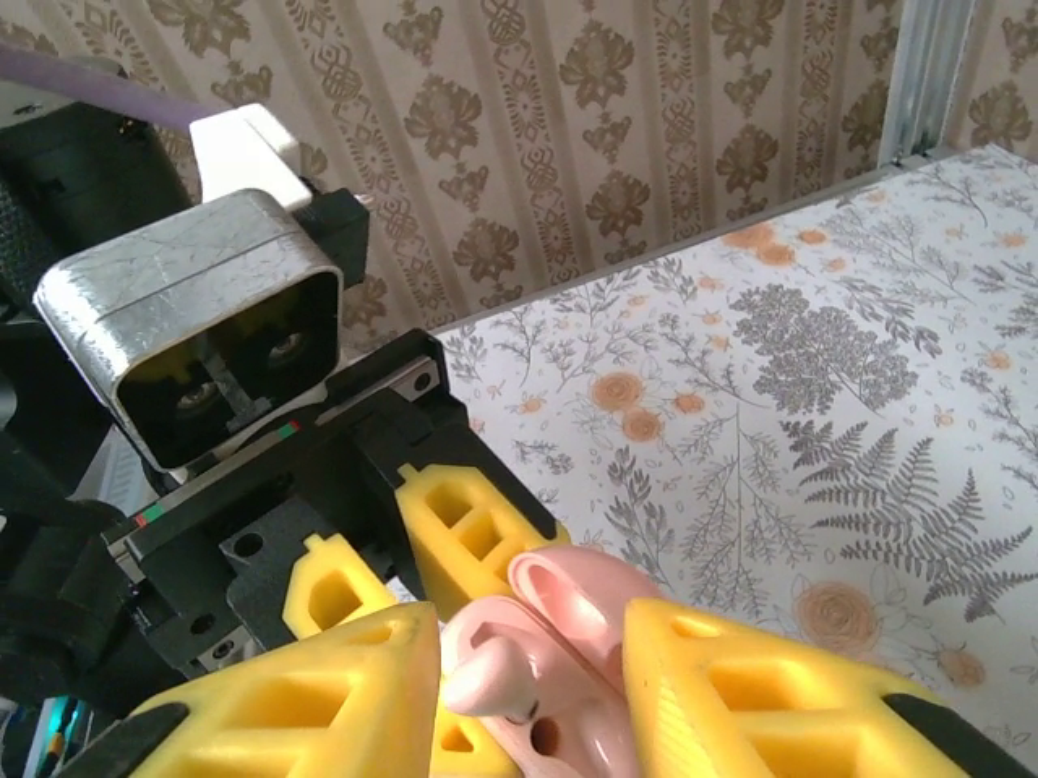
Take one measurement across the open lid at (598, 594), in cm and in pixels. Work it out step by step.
Real size ≈ 1.9 cm
Opposite edges: (562, 633), (627, 564)
Size in pixels = √((627 − 562)² + (633 − 564)²) = 95 px
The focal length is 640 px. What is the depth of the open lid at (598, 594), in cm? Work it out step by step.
Distance = focal length × real size / size in pixels = 640 × 1.9 / 95 = 12.8 cm
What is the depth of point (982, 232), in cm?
51.6
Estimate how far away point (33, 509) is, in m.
0.320
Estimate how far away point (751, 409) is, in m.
0.448
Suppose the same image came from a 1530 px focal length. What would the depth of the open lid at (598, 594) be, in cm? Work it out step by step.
Distance = focal length × real size / size in pixels = 1530 × 1.9 / 95 = 30.6 cm
